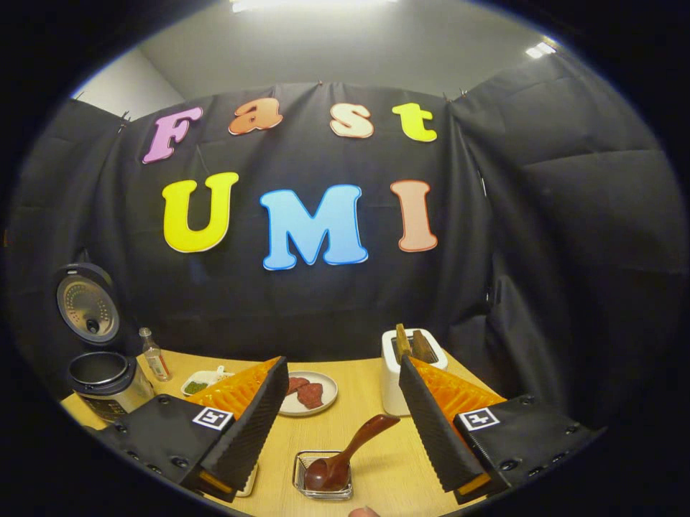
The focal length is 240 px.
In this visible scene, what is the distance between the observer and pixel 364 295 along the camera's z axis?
77.7 cm

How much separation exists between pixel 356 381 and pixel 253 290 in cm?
47.5

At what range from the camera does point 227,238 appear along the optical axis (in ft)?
2.42

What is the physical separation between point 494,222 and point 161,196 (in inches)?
53.96

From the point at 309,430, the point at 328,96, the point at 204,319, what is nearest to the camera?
the point at 309,430

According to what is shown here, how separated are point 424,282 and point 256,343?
659mm

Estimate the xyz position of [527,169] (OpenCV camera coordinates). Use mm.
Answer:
(661, -370, 576)

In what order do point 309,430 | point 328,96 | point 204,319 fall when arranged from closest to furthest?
point 309,430 < point 204,319 < point 328,96

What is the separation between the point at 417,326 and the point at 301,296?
44.3 centimetres

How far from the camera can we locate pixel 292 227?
2.497 feet

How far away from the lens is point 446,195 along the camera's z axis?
0.84 metres

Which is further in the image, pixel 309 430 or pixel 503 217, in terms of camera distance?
pixel 503 217

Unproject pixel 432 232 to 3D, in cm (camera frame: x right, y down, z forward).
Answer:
(32.6, -11.2, 81.5)

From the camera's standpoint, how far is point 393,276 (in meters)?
0.79

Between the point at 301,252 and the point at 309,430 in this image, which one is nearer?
the point at 309,430

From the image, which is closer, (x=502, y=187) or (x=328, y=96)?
(x=502, y=187)

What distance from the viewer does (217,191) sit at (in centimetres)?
72.8

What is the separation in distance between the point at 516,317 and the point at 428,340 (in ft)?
1.78

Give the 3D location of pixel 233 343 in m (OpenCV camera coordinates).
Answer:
(-0.414, 0.355, 0.730)

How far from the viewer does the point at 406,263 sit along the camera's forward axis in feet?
2.61

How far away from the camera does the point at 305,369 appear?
62.0 centimetres

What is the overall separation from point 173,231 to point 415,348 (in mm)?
892

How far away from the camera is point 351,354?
2.516 ft
